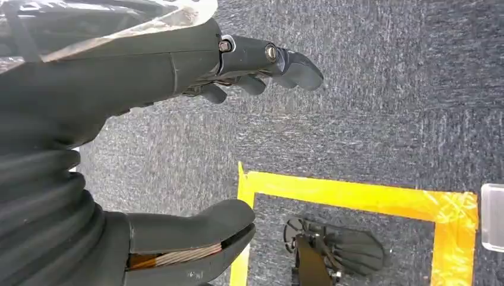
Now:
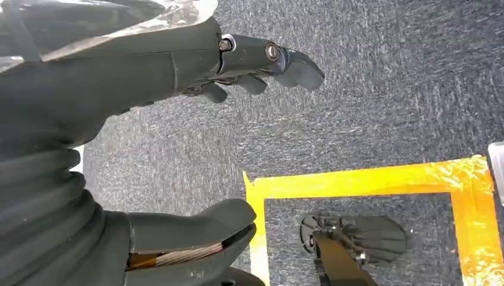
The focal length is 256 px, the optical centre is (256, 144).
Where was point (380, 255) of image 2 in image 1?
[356, 268]
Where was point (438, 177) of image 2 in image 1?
[427, 206]
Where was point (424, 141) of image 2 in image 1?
[421, 168]
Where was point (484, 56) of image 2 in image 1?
[499, 96]
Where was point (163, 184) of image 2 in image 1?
[158, 158]
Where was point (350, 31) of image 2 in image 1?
[371, 41]
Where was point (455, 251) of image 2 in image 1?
[428, 278]
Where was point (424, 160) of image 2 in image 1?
[417, 186]
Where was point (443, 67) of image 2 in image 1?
[456, 97]
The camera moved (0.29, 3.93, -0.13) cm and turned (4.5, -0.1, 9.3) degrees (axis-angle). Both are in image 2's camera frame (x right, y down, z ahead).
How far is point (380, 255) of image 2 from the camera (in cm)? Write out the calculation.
In image 1: (356, 268)
Lens distortion: small
Without the rotation = (356, 268) rotated by (-4.5, 0.1, -9.3) degrees = (382, 275)
Parallax in y = 275 - 255 = 20 px
Pixels from centre = 275 - 144 = 131 px
Depth = (focal length · move down - pixels from centre · move ahead) / parallax = (256 · 3.93 - 131 · (-0.13)) / 20 = (1006.08 - (-17.03)) / 20 = 1023.11 / 20 = 51.2 cm
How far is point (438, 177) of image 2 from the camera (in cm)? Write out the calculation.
In image 1: (427, 206)
Lens distortion: small
Without the rotation = (427, 206) rotated by (-4.5, 0.1, -9.3) degrees = (440, 198)
Parallax in y = 198 - 177 = 21 px
Pixels from centre = 198 - 144 = 54 px
Depth = (focal length · move down - pixels from centre · move ahead) / parallax = (256 · 3.93 - 54 · (-0.13)) / 21 = (1006.08 - (-7.02)) / 21 = 1013.1 / 21 = 48.2 cm
